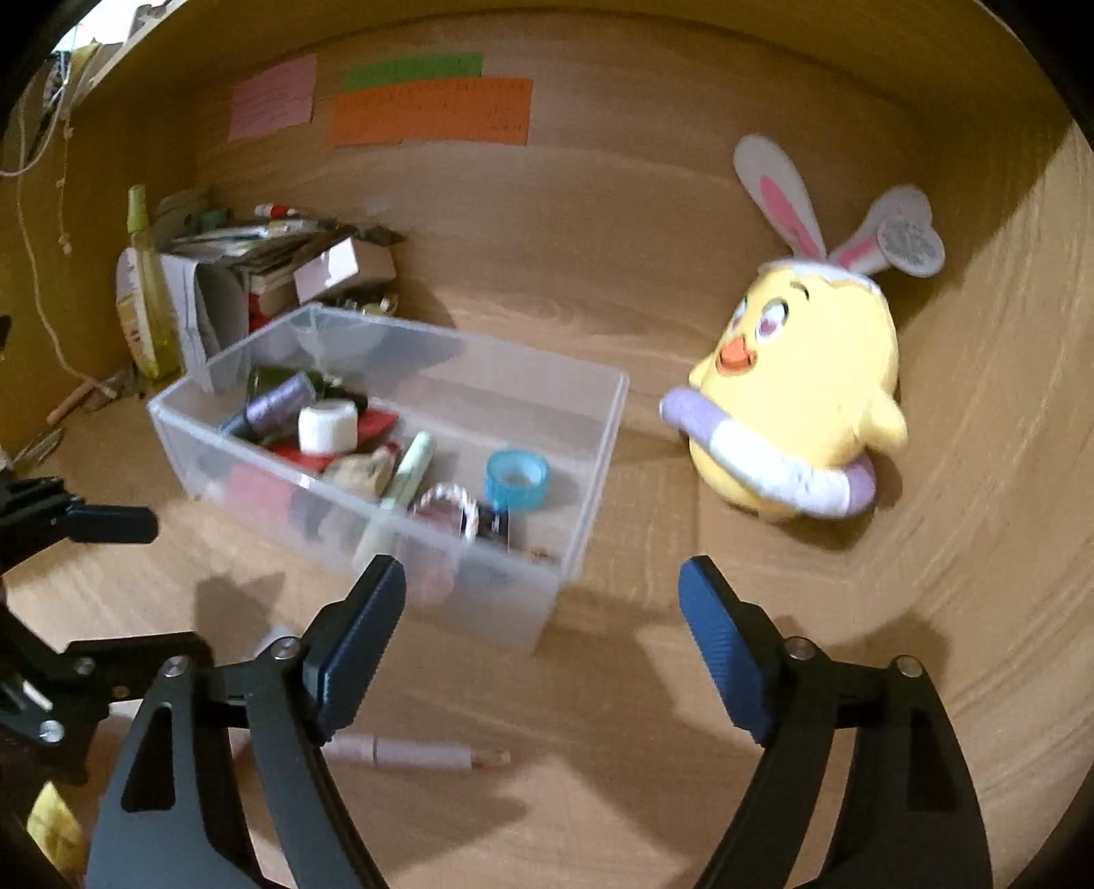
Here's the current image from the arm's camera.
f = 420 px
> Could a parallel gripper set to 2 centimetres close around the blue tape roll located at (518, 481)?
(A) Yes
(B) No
(B)
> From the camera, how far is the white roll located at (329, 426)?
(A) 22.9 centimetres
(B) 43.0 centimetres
(A)
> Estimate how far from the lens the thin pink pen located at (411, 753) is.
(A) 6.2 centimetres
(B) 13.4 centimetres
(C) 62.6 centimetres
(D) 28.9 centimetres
(B)
